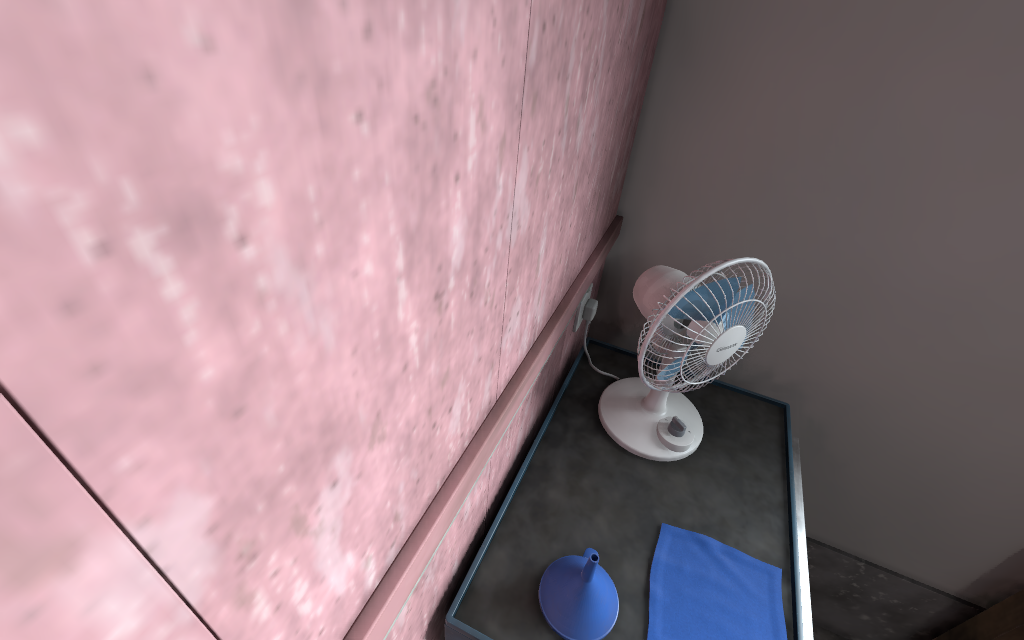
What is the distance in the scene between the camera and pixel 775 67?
2.657ft

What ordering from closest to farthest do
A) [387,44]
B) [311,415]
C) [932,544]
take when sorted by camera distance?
[387,44] < [311,415] < [932,544]

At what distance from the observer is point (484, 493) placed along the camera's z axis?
704mm

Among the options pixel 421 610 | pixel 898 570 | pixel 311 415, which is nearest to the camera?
pixel 311 415

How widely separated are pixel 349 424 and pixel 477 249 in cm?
17.3

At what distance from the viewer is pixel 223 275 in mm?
171

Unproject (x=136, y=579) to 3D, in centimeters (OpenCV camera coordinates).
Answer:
(-14.5, 10.0, 17.8)

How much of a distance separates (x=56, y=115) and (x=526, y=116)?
0.33m

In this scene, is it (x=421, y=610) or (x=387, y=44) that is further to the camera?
(x=421, y=610)

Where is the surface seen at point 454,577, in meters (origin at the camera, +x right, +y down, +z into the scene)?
(-0.087, 0.388, 0.694)

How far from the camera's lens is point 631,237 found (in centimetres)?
109.0

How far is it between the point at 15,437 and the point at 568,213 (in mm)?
582

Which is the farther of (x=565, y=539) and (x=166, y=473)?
(x=565, y=539)

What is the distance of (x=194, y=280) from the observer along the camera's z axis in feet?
0.53

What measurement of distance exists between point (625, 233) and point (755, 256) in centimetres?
28.3

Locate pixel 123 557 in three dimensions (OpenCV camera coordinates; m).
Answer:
(-0.143, 0.087, 0.170)

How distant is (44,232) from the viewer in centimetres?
11.9

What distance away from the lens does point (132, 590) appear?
0.583ft

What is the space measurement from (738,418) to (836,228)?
424 millimetres

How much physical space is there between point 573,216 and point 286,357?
524 millimetres

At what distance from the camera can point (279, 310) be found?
0.663 feet

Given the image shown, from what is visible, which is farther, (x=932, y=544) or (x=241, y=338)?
(x=932, y=544)

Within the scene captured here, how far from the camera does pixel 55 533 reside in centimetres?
14.5
